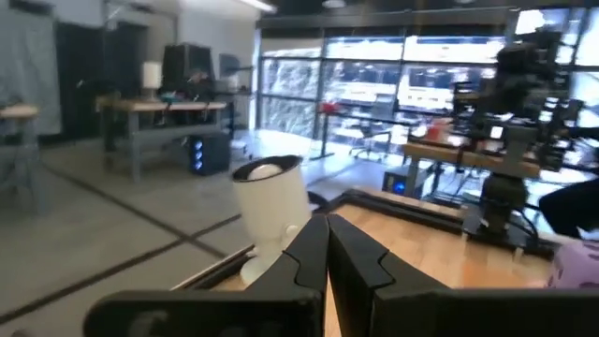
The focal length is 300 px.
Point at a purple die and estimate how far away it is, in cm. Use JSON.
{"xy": [575, 268], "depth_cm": 31.3}
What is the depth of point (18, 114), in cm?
242.7
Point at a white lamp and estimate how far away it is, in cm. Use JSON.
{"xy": [153, 66], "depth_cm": 315.5}
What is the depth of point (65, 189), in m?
2.95
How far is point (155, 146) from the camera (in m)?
3.97
